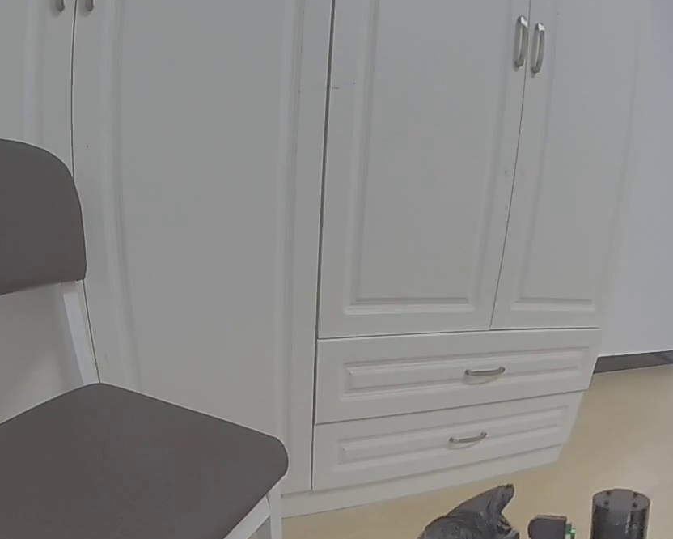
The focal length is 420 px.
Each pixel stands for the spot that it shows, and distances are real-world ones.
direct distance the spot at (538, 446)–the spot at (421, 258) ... 68.7 centimetres.
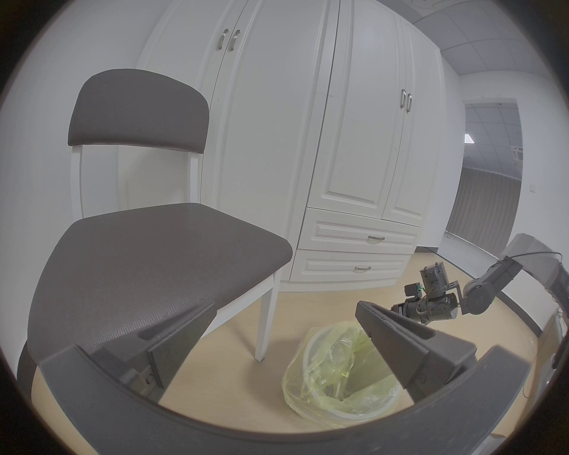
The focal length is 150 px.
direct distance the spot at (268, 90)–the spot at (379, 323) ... 63.4 centimetres.
